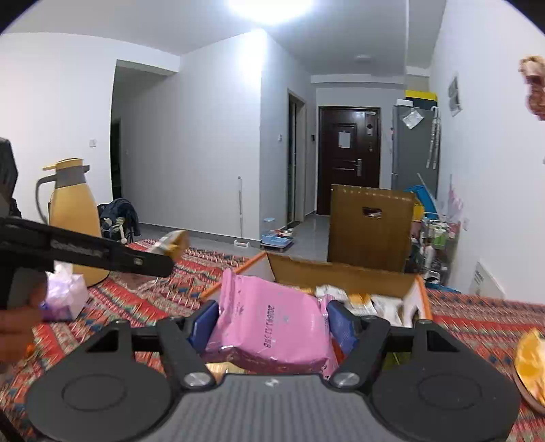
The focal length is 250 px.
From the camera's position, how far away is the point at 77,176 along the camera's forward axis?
1.463 ft

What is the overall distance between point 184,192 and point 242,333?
345.1 centimetres

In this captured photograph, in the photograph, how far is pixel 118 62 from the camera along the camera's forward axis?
6.519 feet

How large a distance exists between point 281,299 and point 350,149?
467.9 cm

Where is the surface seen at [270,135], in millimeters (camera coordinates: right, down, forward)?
(-41, -1319, 2836)

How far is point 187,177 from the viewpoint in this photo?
3155 mm

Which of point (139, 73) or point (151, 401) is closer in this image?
point (151, 401)

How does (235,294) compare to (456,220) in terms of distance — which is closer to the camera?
(235,294)

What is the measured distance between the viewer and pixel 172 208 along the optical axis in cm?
342.2

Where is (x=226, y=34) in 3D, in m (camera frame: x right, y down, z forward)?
(-0.590, -2.601, 2.260)

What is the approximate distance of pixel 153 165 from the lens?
3389mm

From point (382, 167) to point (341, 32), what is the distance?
2523 millimetres

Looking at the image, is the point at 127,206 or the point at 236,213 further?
the point at 236,213

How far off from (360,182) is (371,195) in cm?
359.2

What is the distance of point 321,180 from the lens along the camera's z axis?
15.228 ft

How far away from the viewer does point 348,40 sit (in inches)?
92.75

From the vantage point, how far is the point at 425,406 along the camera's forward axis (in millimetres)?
40

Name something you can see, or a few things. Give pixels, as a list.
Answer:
- table (494, 323)
